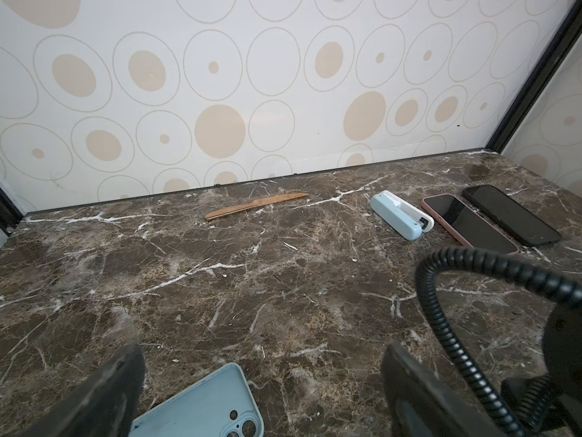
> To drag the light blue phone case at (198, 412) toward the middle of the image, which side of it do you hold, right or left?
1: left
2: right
2
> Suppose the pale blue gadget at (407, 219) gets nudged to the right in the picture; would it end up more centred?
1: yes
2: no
2
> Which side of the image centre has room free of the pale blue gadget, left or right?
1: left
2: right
1
